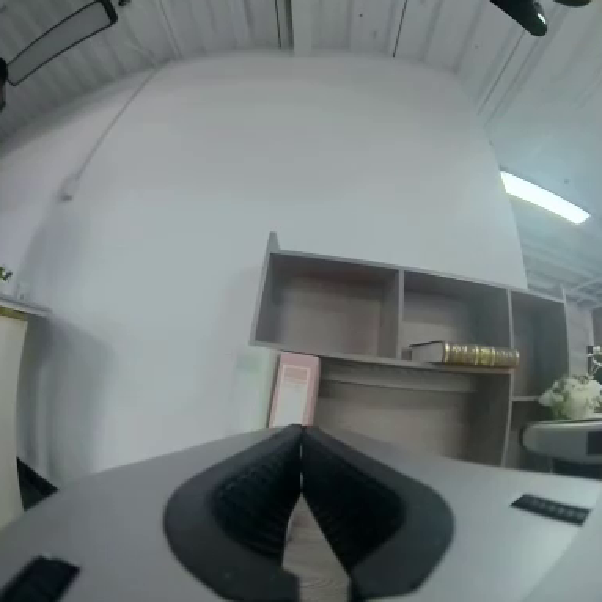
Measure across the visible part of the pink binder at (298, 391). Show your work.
True span ≈ 6.3 cm
Endpoints: (274, 389), (316, 394)
Apparent span = √((316 − 274)² + (394 − 389)²) = 42 px
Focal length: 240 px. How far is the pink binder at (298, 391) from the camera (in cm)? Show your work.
Distance from the camera = focal length × true span ÷ apparent span = 240 × 6.3 ÷ 42 = 36.0 cm
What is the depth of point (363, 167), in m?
0.752
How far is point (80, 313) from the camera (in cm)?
66.2
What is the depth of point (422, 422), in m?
0.551
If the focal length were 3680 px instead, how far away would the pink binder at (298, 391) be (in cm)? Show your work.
Distance from the camera = focal length × true span ÷ apparent span = 3680 × 6.3 ÷ 42 = 552.0 cm
